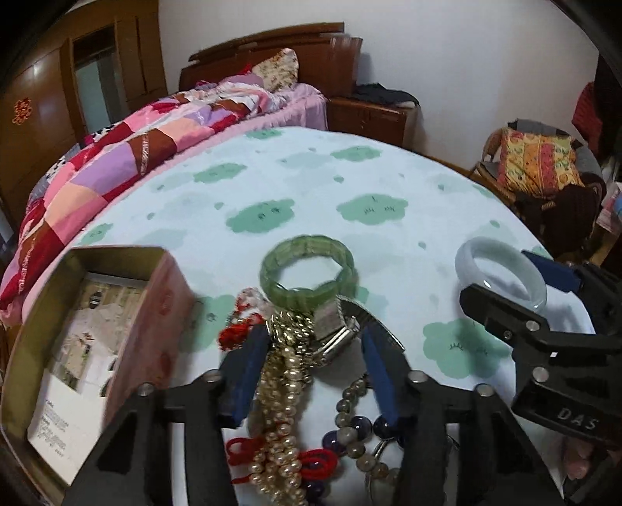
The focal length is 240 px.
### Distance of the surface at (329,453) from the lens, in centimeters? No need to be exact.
roughly 9 cm

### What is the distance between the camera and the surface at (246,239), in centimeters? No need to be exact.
roughly 20 cm

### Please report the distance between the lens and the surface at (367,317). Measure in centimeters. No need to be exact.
roughly 12 cm

